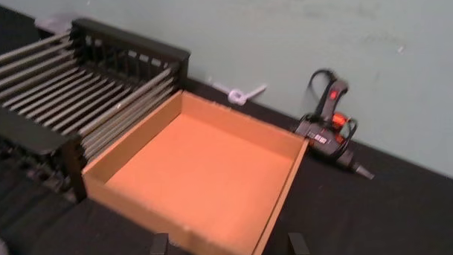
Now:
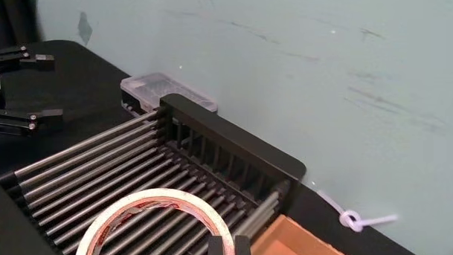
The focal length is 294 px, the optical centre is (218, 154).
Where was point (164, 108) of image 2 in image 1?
[77, 30]
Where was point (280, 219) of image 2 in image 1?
[177, 93]
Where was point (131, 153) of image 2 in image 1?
[55, 70]
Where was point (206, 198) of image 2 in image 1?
[123, 95]
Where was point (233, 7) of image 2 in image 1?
out of view
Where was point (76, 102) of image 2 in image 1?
out of view
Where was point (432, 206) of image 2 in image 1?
[281, 69]
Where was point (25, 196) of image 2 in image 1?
out of view
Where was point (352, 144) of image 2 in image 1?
[226, 36]
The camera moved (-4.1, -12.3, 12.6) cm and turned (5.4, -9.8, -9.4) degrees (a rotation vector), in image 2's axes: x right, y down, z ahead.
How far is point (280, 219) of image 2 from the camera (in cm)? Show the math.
In image 1: (177, 93)
Lens distortion: small
Corrected for the turn = (177, 93) rotated by (-5.4, 9.8, 9.4) degrees = (236, 120)
Disparity in y = 120 - 219 = -99 px
Pixels from centre = 120 - 154 = -34 px
Depth = (focal length * move down - pixels from centre * move ahead) / disparity = (294 * (-12.3) - (-34) * 12.6) / (-99) = (-3616.2 - (-428.4)) / (-99) = -3187.8 / (-99) = 32.2 cm
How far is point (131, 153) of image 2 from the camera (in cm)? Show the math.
In image 1: (55, 70)
Lens distortion: small
Corrected for the turn = (55, 70) rotated by (-5.4, 9.8, 9.4) degrees = (130, 85)
Disparity in y = 85 - 153 = -68 px
Pixels from centre = 85 - 154 = -69 px
Depth = (focal length * move down - pixels from centre * move ahead) / disparity = (294 * (-12.3) - (-69) * 12.6) / (-68) = (-3616.2 - (-869.4)) / (-68) = -2746.8 / (-68) = 40.4 cm
